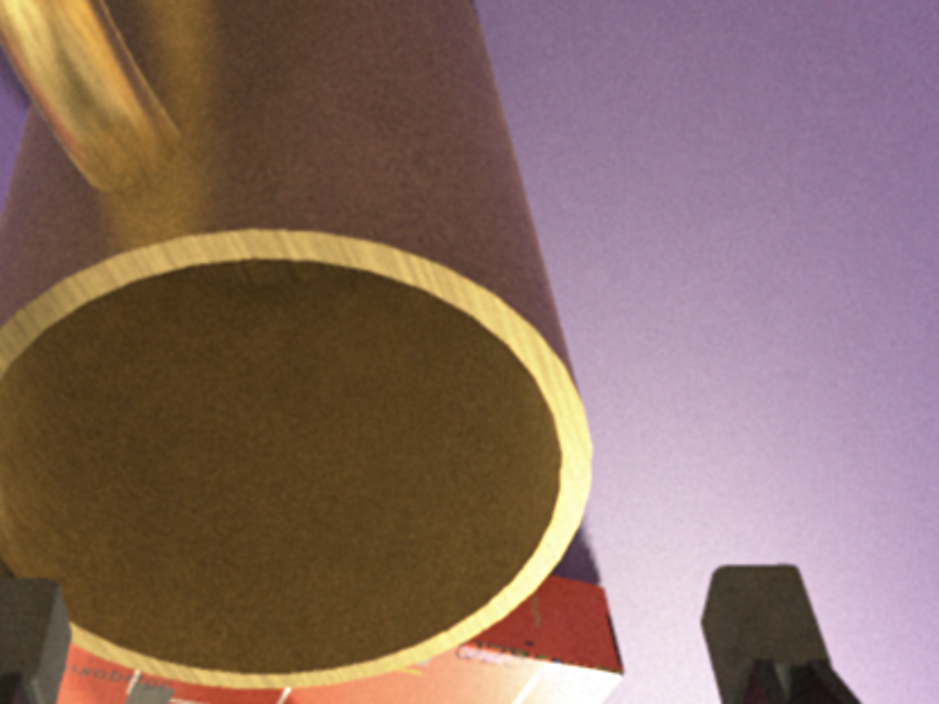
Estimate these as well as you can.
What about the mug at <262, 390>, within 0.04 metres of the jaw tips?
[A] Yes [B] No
[B]
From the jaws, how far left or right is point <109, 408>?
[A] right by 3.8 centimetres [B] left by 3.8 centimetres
[B]
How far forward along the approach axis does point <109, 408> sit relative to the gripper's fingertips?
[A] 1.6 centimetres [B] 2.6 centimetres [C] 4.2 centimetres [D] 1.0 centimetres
[C]
